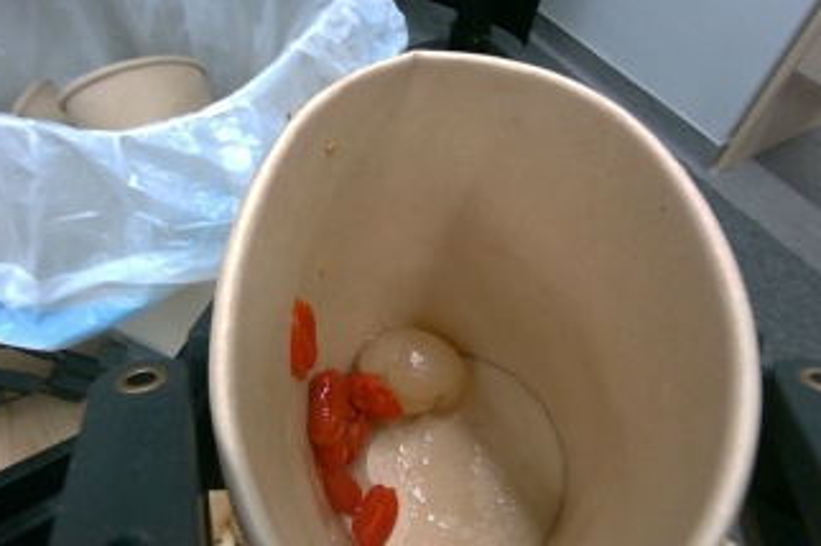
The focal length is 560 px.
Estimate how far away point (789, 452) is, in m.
0.06
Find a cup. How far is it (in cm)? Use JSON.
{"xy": [472, 207], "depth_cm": 13.1}
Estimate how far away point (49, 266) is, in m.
0.22
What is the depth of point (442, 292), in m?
0.16
